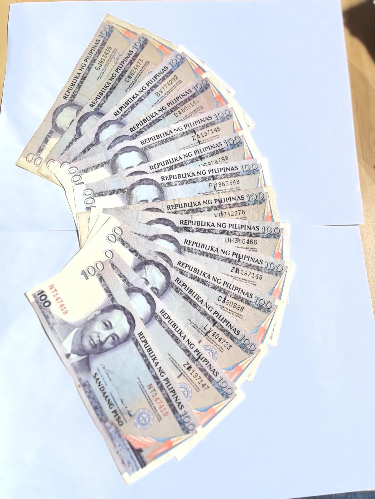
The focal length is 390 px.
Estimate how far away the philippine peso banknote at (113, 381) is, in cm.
29.3
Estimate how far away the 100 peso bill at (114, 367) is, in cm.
29.3
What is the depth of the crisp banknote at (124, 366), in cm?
29.3
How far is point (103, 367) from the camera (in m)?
0.29
